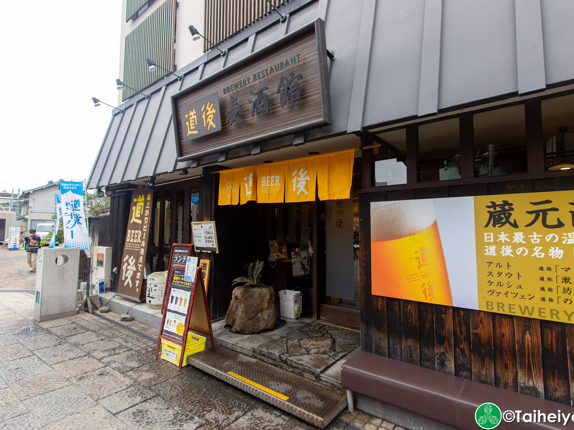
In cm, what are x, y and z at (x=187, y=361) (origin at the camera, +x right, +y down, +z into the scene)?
(-180, 266, 504)

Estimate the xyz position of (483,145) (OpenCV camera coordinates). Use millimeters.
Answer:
(2842, -1005, 3975)

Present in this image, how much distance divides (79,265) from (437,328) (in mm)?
9941

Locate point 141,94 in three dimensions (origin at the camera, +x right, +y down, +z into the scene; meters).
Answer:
(-5.11, -4.28, 9.85)

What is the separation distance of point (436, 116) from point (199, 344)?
545 centimetres

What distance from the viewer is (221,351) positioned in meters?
5.25

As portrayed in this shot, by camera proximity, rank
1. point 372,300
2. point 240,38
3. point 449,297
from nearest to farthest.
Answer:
point 449,297 → point 372,300 → point 240,38

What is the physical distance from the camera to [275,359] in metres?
4.76

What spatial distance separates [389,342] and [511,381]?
136 centimetres

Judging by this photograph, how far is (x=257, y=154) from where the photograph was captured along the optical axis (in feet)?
16.8

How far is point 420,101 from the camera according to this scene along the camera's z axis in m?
3.28

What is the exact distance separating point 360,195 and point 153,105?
24.1ft

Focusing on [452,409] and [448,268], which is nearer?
[452,409]

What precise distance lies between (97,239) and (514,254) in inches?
497

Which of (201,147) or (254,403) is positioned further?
(201,147)

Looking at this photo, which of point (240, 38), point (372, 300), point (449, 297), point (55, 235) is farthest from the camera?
point (55, 235)

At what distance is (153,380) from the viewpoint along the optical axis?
455cm

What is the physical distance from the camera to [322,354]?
475 centimetres

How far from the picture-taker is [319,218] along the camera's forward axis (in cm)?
657

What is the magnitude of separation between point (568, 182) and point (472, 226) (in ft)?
3.23

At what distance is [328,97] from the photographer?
3930 mm

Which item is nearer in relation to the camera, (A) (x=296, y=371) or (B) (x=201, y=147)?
(A) (x=296, y=371)

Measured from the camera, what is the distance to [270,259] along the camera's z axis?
777 cm
